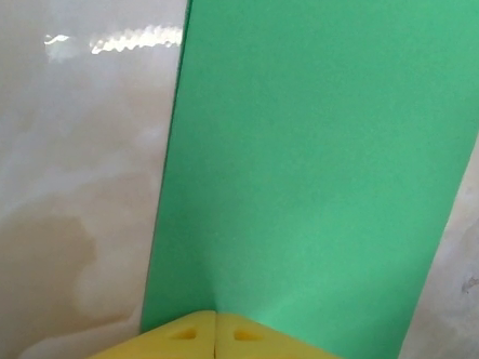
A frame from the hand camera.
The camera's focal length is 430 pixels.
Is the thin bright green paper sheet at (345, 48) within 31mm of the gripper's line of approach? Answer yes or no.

No

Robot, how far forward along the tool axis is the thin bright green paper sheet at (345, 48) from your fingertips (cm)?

Looks like 2.3cm.

